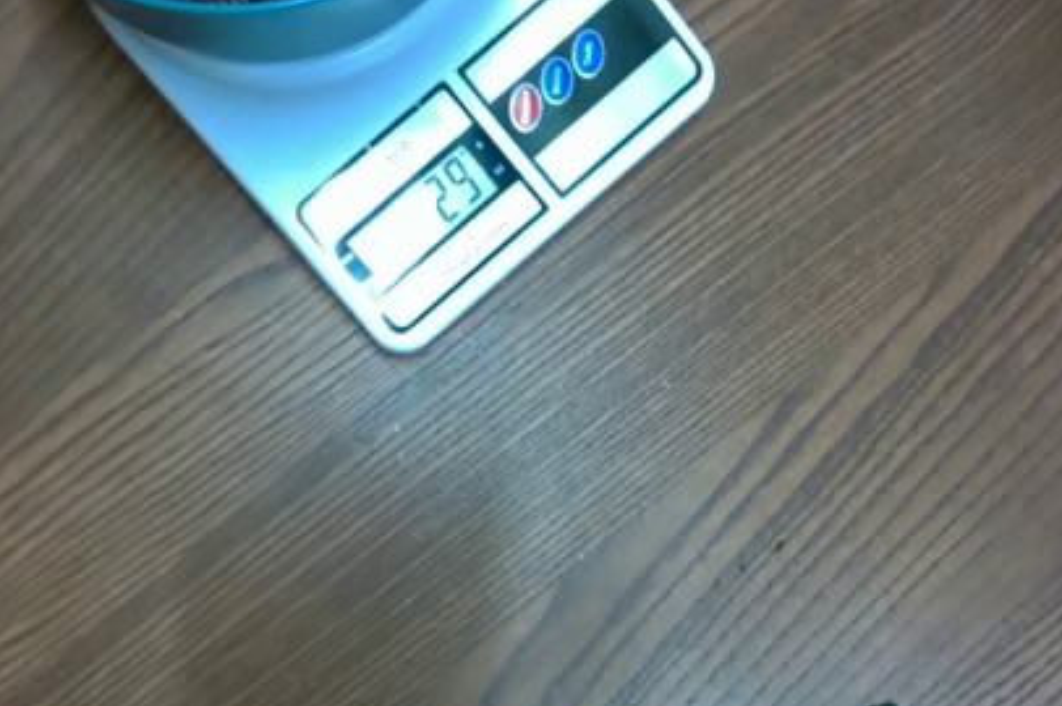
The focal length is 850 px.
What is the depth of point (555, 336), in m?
0.306
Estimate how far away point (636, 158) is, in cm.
29.4
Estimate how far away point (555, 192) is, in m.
0.291
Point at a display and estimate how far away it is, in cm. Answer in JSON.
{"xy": [456, 186], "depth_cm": 28.8}
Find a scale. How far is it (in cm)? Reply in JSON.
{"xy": [422, 147], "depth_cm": 28.6}
